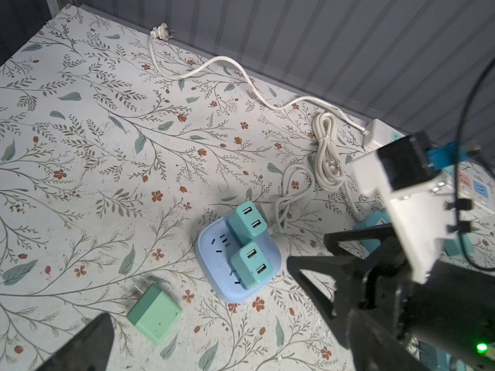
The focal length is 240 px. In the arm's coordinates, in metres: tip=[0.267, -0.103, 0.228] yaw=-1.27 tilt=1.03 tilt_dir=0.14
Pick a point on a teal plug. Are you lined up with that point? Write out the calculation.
Teal plug: pixel (249, 264)
Spot straight below the gripper: (176, 339)
Offset right in the image ≈ 0.064 m
Offset up in the image ≈ 0.065 m
Image right, in the arm's axes = (cos(yaw), sin(yaw)) = (cos(-1.27), sin(-1.27)) = (0.296, -0.955)
Image up, in the arm's axes = (-sin(yaw), cos(yaw)) = (0.955, 0.296)
Move = offset right × image right + offset up × image up = 0.064 × (0.296, -0.955) + 0.065 × (0.955, 0.296) = (0.081, -0.042) m
Target = tip + move = (0.267, -0.103) + (0.081, -0.042) = (0.348, -0.145) m
Length of the move = √(0.081² + (-0.042)²) = 0.091 m
Lined up (within 0.02 m)? 0.091 ≥ 0.02, so no
